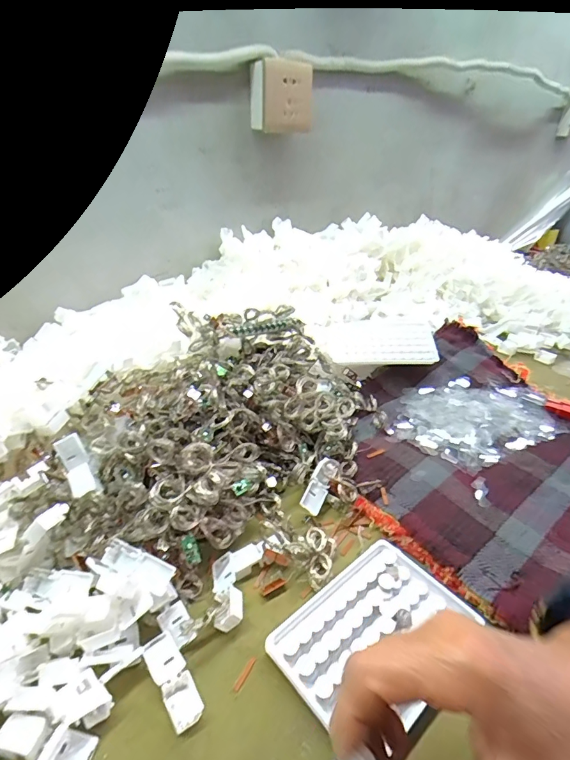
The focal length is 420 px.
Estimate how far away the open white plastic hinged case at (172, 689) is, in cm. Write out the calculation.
Edges: (154, 638), (193, 726)
Actual size ≈ 6.2 cm
Size in the image = sqrt((193 - 154)^2 + (726 - 638)^2) = 96 px
Distance = focal length * actual size / size in the image = 420 * 6.2 / 96 = 27.1 cm
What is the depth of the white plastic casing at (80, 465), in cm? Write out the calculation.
Edges: (65, 436), (88, 494)
Actual size ≈ 5.0 cm
Size in the image = sqrt((88 - 65)^2 + (494 - 436)^2) = 62 px
Distance = focal length * actual size / size in the image = 420 * 5.0 / 62 = 33.9 cm
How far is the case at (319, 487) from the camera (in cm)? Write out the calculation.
Edges: (332, 459), (307, 513)
Actual size ≈ 5.6 cm
Size in the image = sqrt((332 - 307)^2 + (513 - 459)^2) = 60 px
Distance = focal length * actual size / size in the image = 420 * 5.6 / 60 = 39.2 cm
